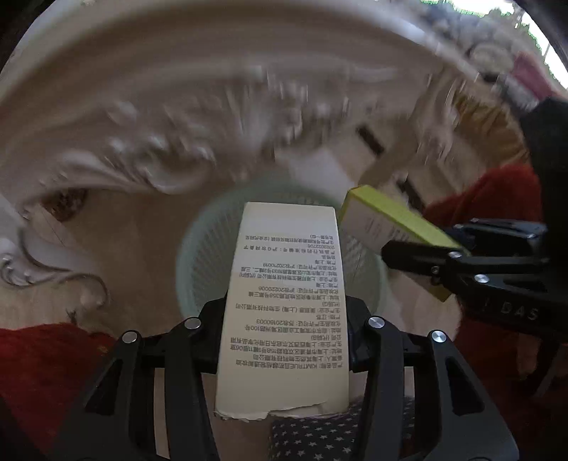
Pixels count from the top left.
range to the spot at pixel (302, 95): 0.17 m
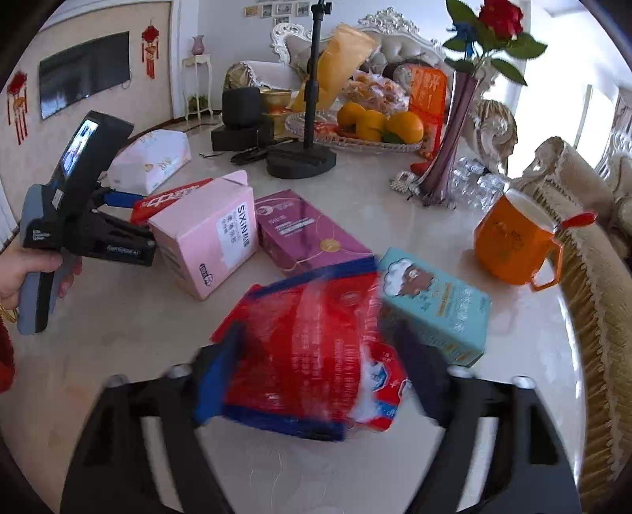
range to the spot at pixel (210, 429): 0.11 m
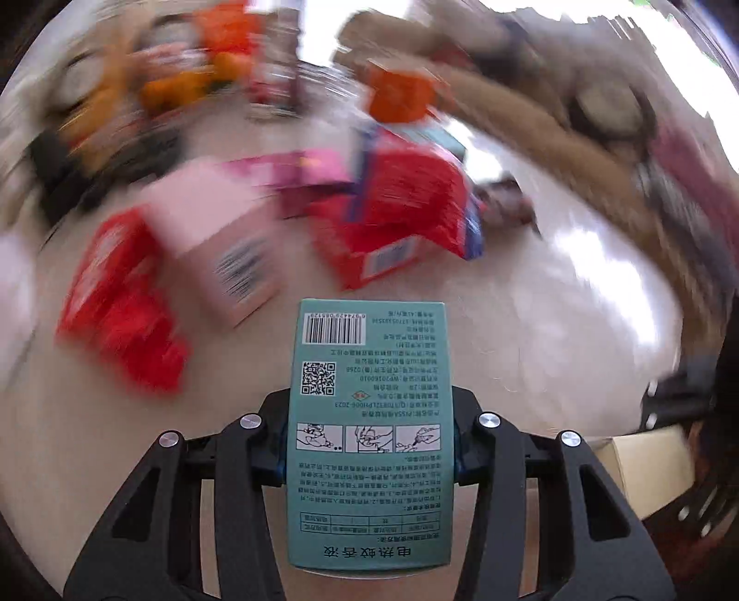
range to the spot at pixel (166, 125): 0.26 m
